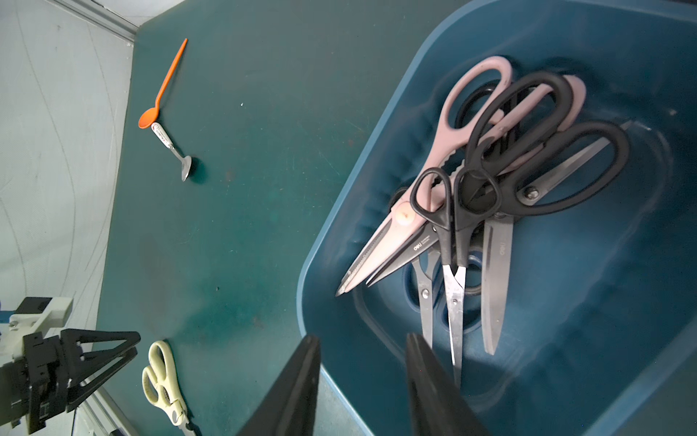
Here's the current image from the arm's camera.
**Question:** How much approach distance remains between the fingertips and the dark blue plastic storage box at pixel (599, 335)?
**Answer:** 3 cm

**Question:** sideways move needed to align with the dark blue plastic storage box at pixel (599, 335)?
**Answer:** 13 cm to the right

